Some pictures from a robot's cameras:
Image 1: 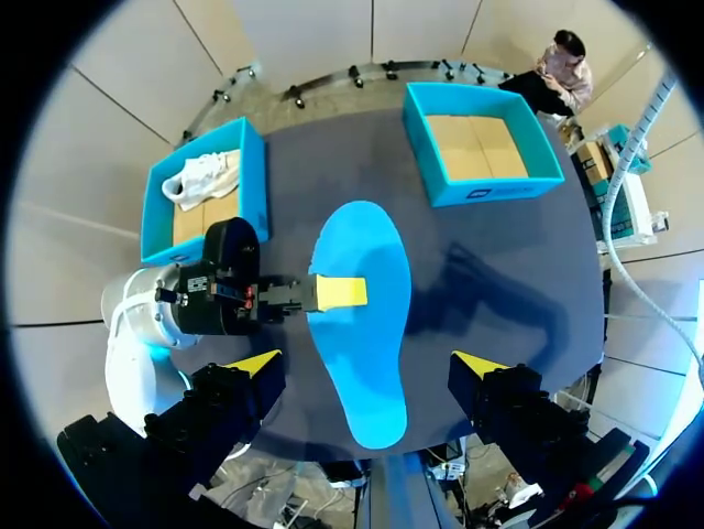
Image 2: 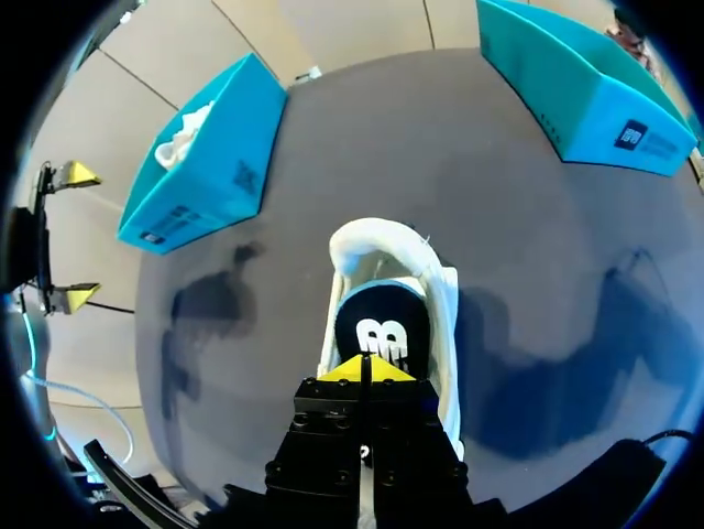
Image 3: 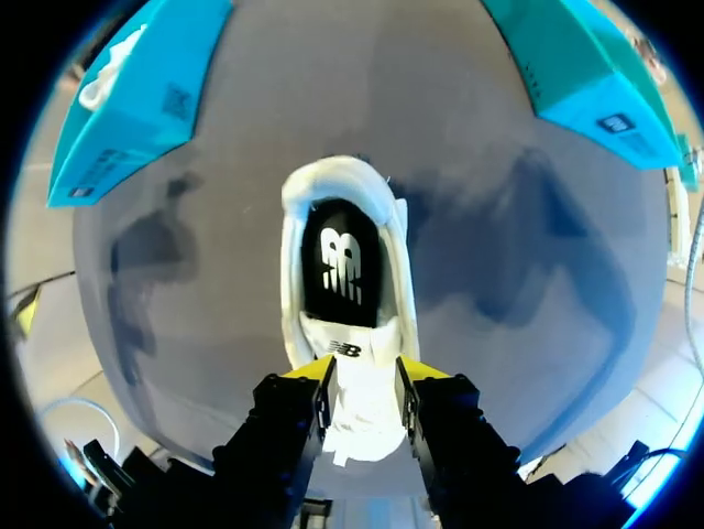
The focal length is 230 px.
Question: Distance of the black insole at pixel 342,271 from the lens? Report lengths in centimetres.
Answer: 17.2

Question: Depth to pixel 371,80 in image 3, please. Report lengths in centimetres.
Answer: 17.4

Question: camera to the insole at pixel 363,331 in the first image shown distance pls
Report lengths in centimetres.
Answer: 18.5

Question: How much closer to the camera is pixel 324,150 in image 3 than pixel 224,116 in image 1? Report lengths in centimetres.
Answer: 120.7

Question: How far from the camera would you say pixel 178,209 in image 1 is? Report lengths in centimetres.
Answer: 54.1

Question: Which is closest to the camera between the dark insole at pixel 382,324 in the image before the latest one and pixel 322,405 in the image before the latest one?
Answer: pixel 322,405 in the image before the latest one

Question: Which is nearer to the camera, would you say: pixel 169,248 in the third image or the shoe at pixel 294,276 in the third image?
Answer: shoe at pixel 294,276 in the third image

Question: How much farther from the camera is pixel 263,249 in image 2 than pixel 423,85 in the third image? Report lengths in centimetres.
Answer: 10.2

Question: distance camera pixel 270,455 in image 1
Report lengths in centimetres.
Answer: 50.0

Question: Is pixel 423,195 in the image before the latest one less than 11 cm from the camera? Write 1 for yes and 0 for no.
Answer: 0

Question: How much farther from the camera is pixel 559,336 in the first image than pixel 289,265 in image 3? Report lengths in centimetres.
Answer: 38.8

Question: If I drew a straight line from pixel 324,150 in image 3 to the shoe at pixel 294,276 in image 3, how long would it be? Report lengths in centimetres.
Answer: 12.8

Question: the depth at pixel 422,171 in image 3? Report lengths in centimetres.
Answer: 19.4

